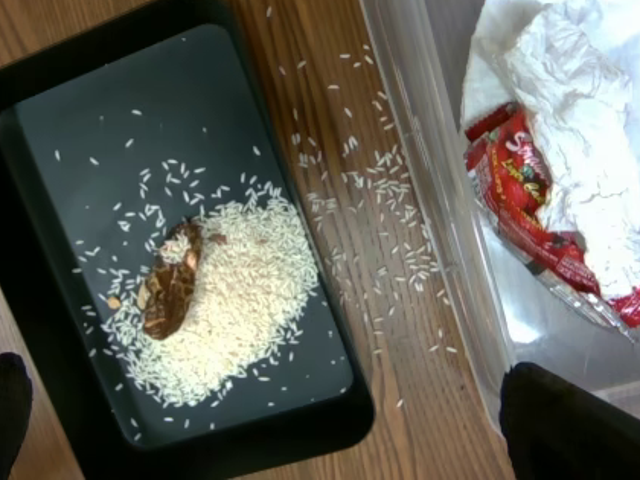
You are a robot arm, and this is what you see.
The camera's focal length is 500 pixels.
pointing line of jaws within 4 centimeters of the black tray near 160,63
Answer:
No.
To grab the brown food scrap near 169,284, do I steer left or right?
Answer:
left
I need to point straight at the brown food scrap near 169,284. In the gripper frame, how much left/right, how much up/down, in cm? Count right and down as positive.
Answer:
-5.9, 9.8
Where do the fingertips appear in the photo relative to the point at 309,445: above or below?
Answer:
Above.
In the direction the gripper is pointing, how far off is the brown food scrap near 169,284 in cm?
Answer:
17.3
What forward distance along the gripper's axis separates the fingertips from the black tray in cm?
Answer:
23.3
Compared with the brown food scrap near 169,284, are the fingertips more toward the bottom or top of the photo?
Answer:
Bottom.
